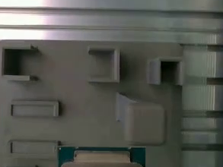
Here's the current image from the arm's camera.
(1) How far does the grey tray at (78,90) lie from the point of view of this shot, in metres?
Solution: Approx. 0.354 metres.
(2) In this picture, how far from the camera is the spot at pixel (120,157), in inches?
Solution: Approx. 6.3 inches.
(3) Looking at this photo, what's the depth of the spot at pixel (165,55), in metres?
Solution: Approx. 0.363 metres.
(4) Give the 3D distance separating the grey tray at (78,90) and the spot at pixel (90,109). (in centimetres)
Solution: Approx. 2.6 centimetres.
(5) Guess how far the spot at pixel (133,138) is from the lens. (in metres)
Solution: Approx. 0.219 metres.
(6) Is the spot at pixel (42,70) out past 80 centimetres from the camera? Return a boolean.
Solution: False
